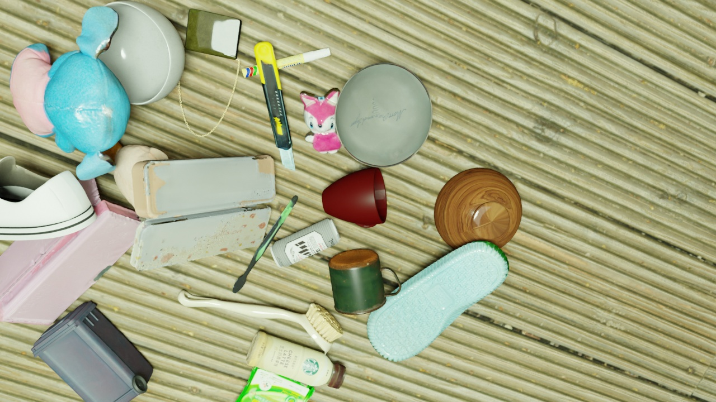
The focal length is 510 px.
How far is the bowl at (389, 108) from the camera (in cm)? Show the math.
Endpoints: (383, 63), (383, 167)
Physical size ≈ 15.7 cm
Size in the image = 167 − 63 = 104 px
Distance = focal length × physical size / size in the image = 510 × 15.7 / 104 = 77.0 cm
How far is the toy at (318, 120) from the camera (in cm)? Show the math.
Endpoints: (329, 90), (336, 152)
Physical size ≈ 9.5 cm
Size in the image = √((336 − 329)² + (152 − 90)²) = 62 px
Distance = focal length × physical size / size in the image = 510 × 9.5 / 62 = 78.1 cm
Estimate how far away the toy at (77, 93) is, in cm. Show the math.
Endpoints: (88, 8), (88, 179)
Physical size ≈ 22.4 cm
Size in the image = 179 − 8 = 171 px
Distance = focal length × physical size / size in the image = 510 × 22.4 / 171 = 66.8 cm
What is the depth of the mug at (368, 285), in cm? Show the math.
Endpoints: (330, 282), (400, 282)
Physical size ≈ 11.0 cm
Size in the image = 400 − 330 = 70 px
Distance = focal length × physical size / size in the image = 510 × 11.0 / 70 = 80.1 cm
